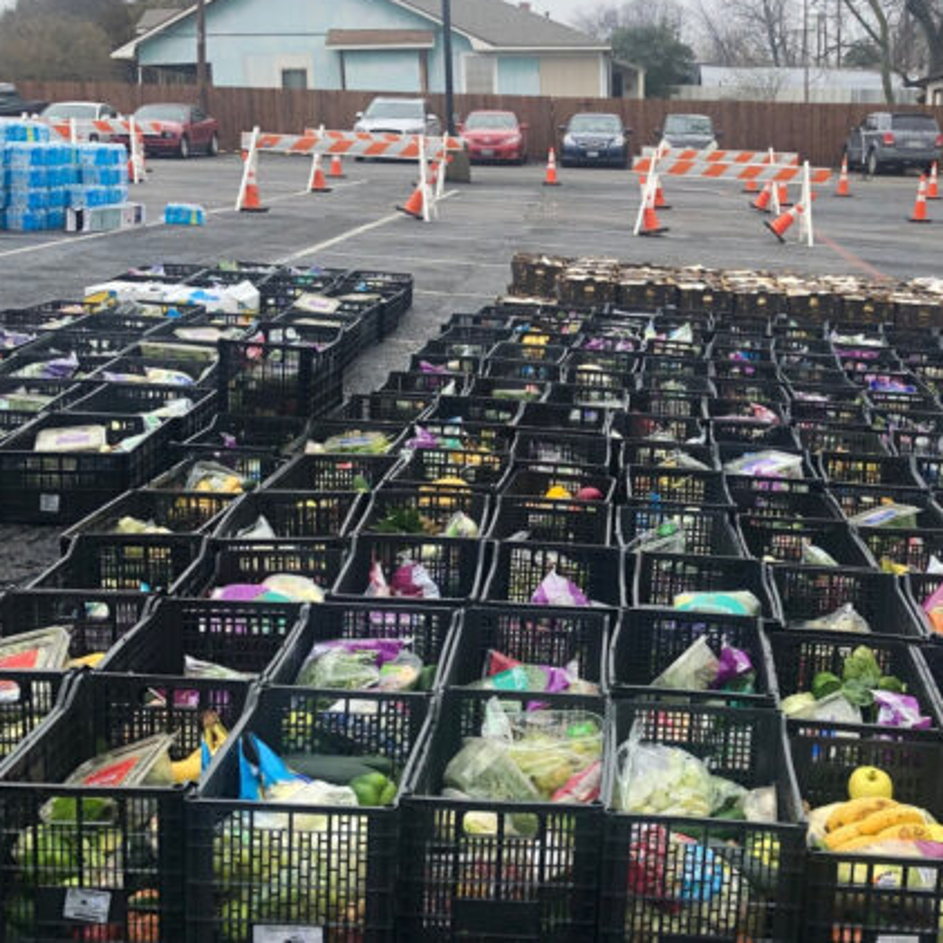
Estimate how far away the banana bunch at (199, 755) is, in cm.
375.0
